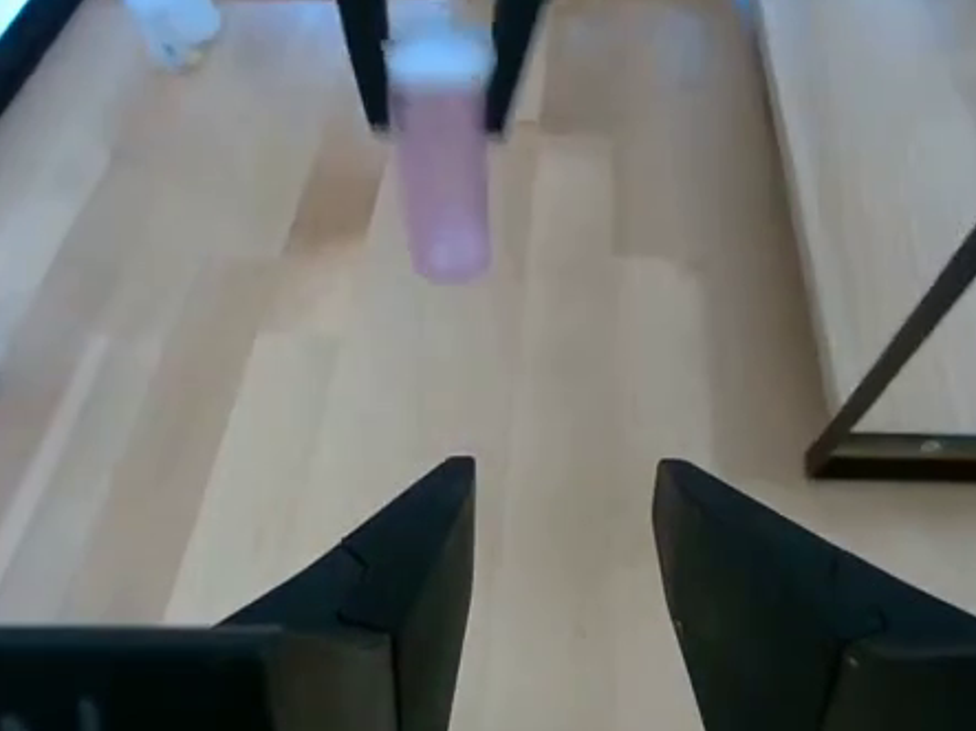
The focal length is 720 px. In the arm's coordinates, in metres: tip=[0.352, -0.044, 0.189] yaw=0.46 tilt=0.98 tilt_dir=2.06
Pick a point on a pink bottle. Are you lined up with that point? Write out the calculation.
Pink bottle: at (443, 157)
Going straight down, the gripper lands at: (559, 728)
Offset right in the image ~ -0.024 m
Offset up in the image ~ 0.088 m
Image right, in the arm's axes = (cos(yaw), sin(yaw)) = (cos(0.46), sin(0.46)) = (0.896, 0.444)
Image up, in the arm's axes = (-sin(yaw), cos(yaw)) = (-0.444, 0.896)
Move = offset right * image right + offset up * image up = -0.024 * (0.896, 0.444) + 0.088 * (-0.444, 0.896) = (-0.061, 0.068) m
Target = tip + move = (0.352, -0.044) + (-0.061, 0.068) = (0.291, 0.024) m
Length of the move = sqrt((-0.061)**2 + 0.068**2) = 0.091 m
Lined up (within 0.02 m)? 0.091 >= 0.02, so no
